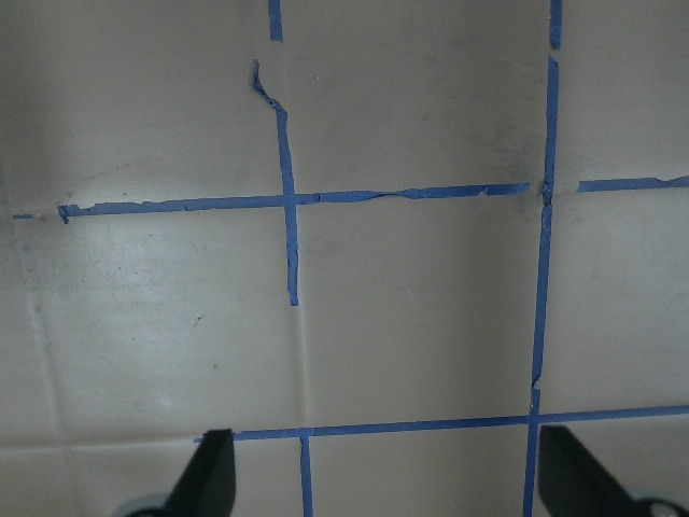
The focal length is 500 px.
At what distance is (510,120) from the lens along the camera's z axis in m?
0.442

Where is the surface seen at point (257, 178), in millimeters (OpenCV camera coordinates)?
(-84, -69, 446)

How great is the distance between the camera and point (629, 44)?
0.430 m

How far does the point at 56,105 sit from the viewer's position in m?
0.426

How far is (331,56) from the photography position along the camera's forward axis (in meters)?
0.424

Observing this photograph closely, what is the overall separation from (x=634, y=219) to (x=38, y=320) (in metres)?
0.573

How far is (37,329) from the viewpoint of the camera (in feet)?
1.551

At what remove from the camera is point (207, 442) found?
0.136 meters

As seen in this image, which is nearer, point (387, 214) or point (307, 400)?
point (387, 214)

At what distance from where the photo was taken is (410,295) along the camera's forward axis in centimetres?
47.8

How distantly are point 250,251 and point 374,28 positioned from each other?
223 mm

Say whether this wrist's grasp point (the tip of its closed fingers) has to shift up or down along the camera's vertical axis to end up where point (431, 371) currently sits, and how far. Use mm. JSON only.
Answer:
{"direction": "down", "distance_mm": 56}

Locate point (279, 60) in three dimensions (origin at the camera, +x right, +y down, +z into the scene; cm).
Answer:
(-6.1, -16.5, 42.3)

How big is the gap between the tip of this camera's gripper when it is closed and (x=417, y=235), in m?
0.319

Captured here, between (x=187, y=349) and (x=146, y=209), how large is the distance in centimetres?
13.9

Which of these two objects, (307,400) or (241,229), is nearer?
(241,229)

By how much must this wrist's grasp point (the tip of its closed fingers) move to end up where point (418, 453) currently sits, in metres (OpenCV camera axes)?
(0.059, 0.148, 0.360)

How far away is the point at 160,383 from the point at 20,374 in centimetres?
13.6

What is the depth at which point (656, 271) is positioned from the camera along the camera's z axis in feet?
1.579

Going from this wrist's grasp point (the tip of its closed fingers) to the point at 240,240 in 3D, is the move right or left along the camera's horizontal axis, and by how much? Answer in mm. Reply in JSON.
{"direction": "left", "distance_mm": 113}

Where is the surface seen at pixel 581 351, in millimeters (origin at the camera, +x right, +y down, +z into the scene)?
(231, 97, 498)

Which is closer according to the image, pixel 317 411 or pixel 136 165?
pixel 136 165

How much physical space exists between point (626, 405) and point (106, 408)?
0.531 metres

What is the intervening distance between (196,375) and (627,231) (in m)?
0.438

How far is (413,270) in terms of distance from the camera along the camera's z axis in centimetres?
47.2
